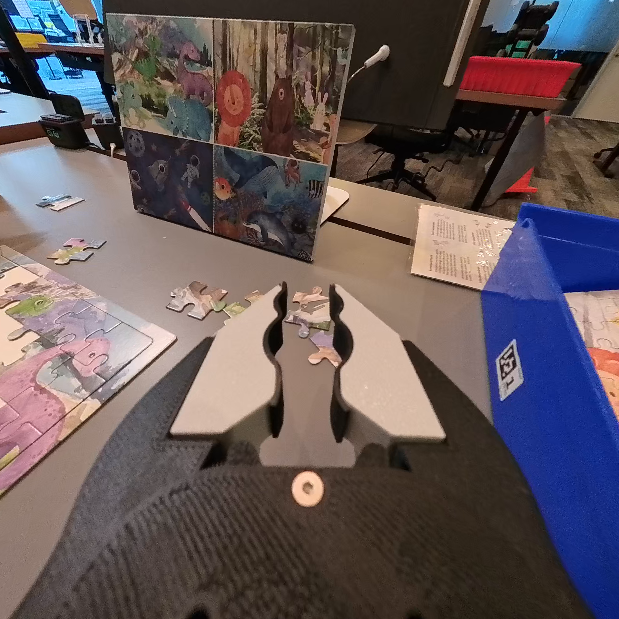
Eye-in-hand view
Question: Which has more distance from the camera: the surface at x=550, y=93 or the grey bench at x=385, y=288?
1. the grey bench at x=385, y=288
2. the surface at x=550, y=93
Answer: 2

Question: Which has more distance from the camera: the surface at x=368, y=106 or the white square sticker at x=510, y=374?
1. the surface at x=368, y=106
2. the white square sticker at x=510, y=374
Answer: 1

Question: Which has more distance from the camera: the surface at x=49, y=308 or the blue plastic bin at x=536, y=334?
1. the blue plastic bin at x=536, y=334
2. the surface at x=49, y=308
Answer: 2

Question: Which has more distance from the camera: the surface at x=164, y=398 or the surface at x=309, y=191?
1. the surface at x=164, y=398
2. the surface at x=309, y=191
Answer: 2

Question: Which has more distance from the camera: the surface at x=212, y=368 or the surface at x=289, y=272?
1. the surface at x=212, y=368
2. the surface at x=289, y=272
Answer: 2

